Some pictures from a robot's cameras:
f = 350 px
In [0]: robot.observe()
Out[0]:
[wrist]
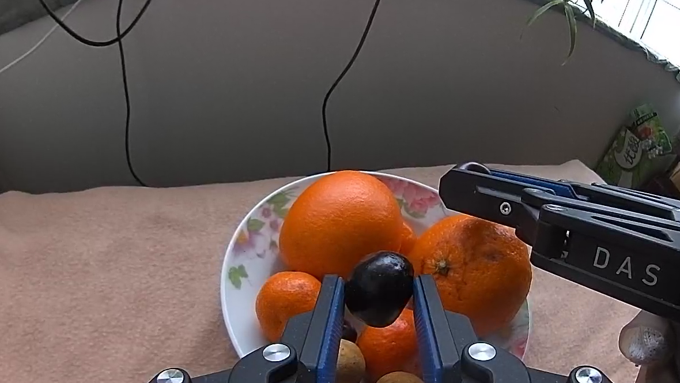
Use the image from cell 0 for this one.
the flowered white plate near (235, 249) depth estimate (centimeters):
18.1
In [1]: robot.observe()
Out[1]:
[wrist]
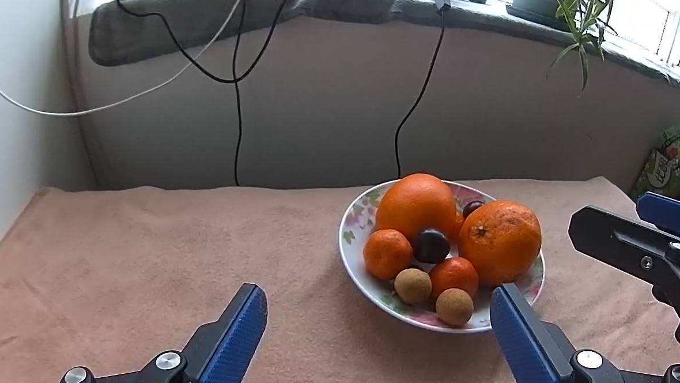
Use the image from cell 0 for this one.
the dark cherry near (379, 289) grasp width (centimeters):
2.2
